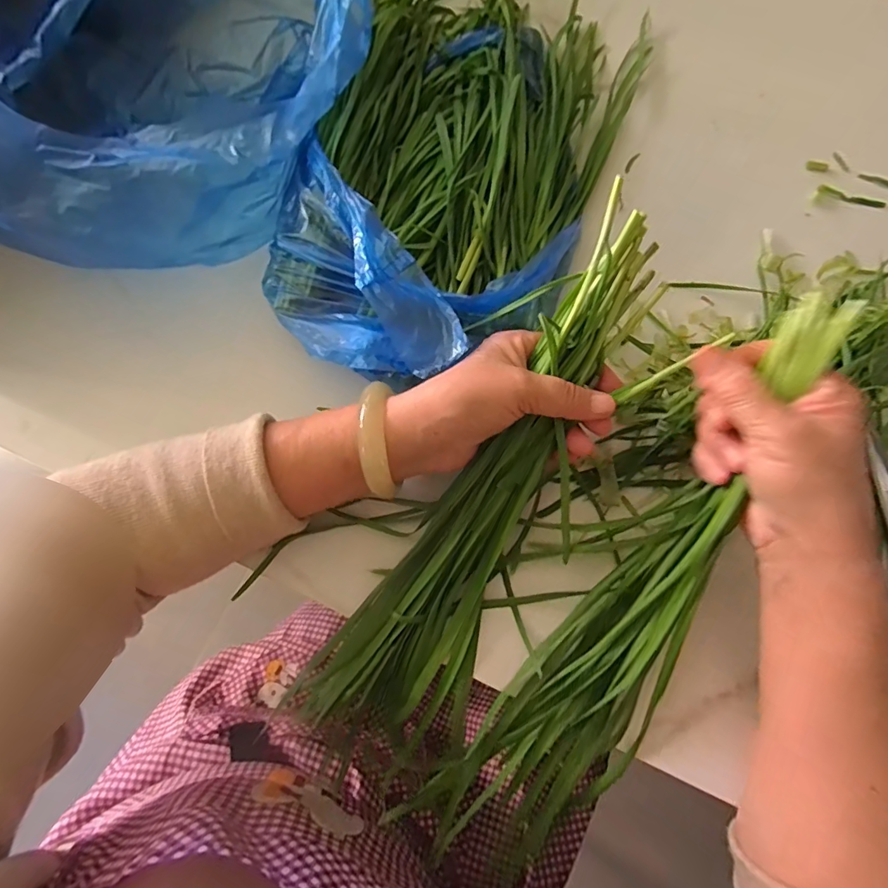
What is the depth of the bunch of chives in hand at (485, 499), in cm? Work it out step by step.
Opposite edges: (644, 217), (321, 722)
True span ≈ 36.8 cm
Span in the image = √((644 - 321)² + (722 - 217)²) = 599 px
Focal length ≈ 480 px
Distance from the camera = focal length · true span / span in the image = 480 · 36.8 / 599 = 29.5 cm
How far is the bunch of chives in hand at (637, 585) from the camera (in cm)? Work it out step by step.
Opposite edges: (850, 301), (458, 828)
True span ≈ 38.6 cm
Span in the image = √((850 - 458)² + (828 - 301)²) = 657 px
Distance from the camera = focal length · true span / span in the image = 480 · 38.6 / 657 = 28.2 cm
